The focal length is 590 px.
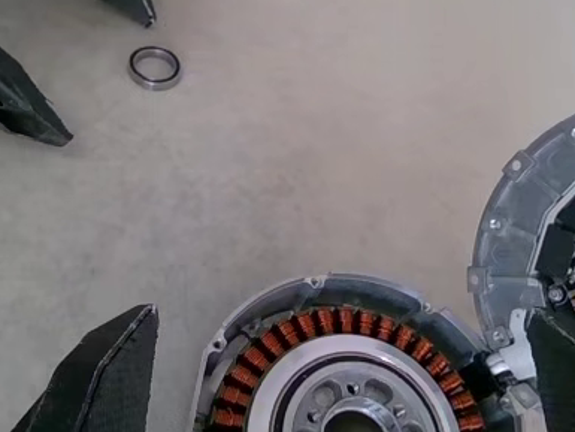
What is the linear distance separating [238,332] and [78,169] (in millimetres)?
80

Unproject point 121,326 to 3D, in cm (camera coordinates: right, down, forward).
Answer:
(-2.6, 1.7, 9.0)

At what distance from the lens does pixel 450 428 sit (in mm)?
145

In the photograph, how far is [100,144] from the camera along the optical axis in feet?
0.636

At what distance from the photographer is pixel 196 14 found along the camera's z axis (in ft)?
0.794

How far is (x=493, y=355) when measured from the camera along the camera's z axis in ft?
0.494

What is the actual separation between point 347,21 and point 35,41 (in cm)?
13.5

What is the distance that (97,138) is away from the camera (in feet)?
0.641

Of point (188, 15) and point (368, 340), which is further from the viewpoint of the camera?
point (188, 15)

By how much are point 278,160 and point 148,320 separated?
0.123m

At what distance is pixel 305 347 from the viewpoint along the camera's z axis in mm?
147

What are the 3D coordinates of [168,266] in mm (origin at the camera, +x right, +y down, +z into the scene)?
(-36, 15, 177)

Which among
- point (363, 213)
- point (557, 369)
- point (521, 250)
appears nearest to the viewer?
point (557, 369)

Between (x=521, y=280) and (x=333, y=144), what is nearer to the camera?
(x=521, y=280)

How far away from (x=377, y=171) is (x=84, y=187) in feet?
0.352

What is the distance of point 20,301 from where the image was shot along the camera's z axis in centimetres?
15.8

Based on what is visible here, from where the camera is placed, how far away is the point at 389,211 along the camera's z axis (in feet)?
0.710

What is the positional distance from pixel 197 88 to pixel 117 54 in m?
0.033

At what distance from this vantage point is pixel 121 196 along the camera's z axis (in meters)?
0.185

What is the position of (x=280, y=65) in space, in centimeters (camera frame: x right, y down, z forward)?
(-0.3, -6.2, 24.0)

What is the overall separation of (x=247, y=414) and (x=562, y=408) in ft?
0.233

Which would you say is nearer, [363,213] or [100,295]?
[100,295]

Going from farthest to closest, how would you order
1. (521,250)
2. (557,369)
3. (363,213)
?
(363,213), (521,250), (557,369)
